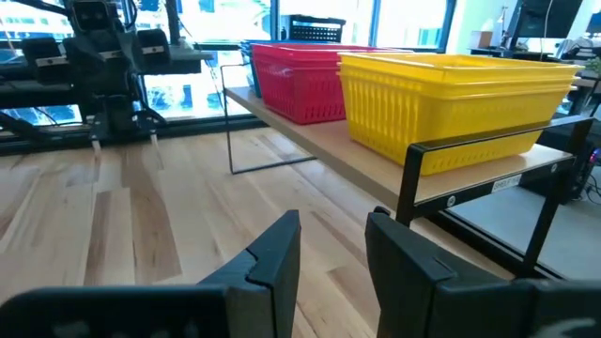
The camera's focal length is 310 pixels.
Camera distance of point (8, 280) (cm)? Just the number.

29.1

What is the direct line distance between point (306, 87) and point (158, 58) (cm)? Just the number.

37.5

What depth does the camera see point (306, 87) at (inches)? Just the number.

11.4

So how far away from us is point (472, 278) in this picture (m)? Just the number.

0.060

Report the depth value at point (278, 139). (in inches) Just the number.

28.8

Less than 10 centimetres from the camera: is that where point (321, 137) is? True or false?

false

